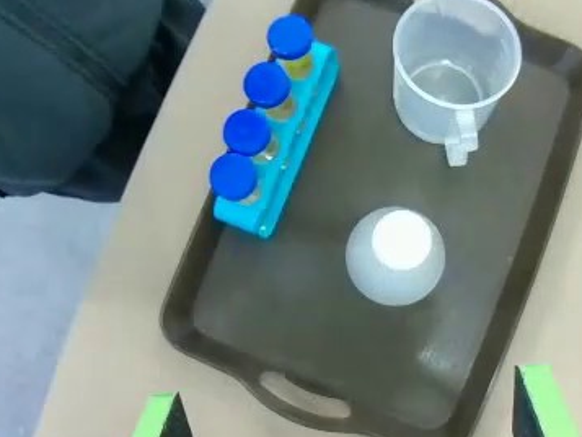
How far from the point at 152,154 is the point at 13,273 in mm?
1219

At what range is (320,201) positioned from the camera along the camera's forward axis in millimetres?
526

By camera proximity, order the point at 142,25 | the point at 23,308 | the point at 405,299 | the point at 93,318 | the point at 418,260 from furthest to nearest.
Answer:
the point at 23,308 → the point at 142,25 → the point at 93,318 → the point at 405,299 → the point at 418,260

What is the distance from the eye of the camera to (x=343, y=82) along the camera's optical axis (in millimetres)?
539

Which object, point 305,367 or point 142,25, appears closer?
point 305,367

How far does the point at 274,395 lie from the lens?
508mm

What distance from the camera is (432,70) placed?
0.53m

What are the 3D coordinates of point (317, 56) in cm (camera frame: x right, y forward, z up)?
(2.2, 49.0, 13.8)

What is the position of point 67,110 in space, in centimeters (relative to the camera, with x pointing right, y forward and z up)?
(-22.0, 55.1, 10.8)

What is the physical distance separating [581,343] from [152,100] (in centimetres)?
56.6

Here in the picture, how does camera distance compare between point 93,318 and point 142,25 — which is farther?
point 142,25

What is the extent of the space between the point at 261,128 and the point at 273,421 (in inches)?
10.27

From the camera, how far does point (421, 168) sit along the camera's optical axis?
517mm

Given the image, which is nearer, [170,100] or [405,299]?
[405,299]

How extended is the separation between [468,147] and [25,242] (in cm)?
145.3

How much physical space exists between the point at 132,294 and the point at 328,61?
0.28 m

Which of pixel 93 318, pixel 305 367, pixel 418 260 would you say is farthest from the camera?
pixel 93 318

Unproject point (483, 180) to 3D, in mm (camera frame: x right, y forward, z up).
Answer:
(171, 508, 35)

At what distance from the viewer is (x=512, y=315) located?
0.47m

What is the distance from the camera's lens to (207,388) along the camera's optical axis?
0.52 m

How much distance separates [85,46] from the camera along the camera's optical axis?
534mm

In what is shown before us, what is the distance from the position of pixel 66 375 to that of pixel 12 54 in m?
0.31

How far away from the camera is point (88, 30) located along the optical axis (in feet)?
1.74
